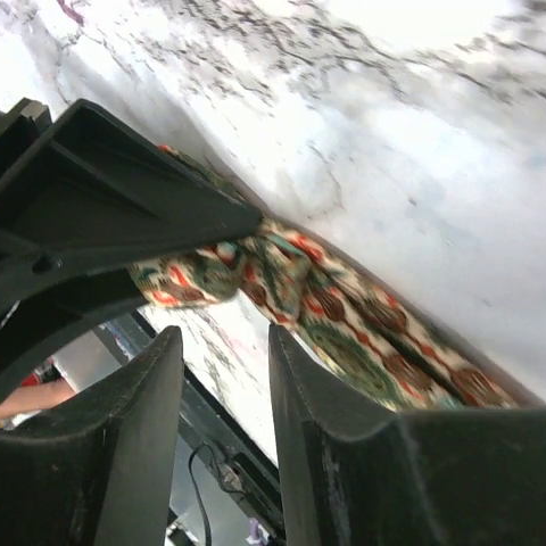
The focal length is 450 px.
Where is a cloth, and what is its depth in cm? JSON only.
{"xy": [362, 332], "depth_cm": 16.1}
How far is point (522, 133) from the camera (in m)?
0.10
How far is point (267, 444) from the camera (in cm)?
31.2
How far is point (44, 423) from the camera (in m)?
0.07
